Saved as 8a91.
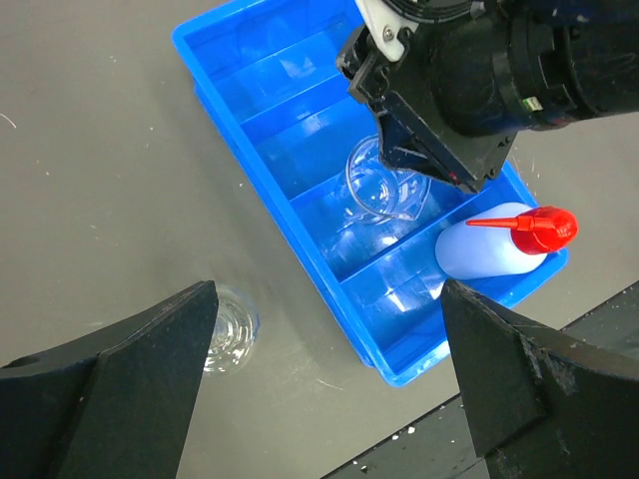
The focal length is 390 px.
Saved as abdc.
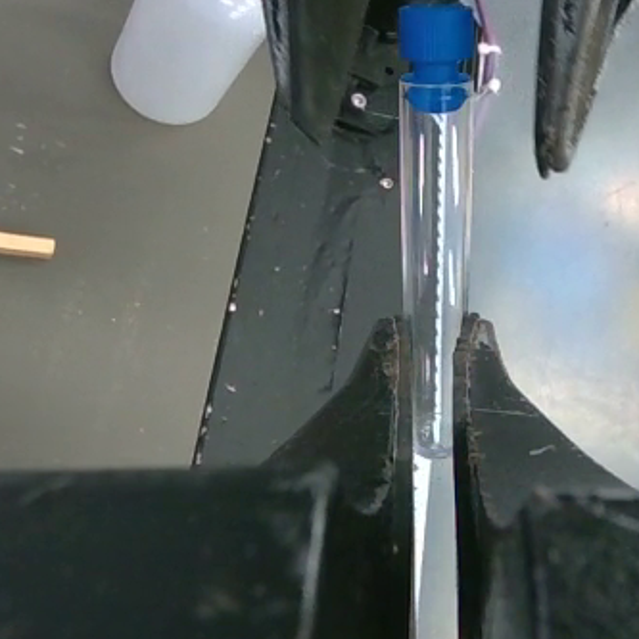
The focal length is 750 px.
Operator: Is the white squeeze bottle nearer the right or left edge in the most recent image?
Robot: left
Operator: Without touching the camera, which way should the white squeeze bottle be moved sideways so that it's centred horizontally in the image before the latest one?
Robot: left
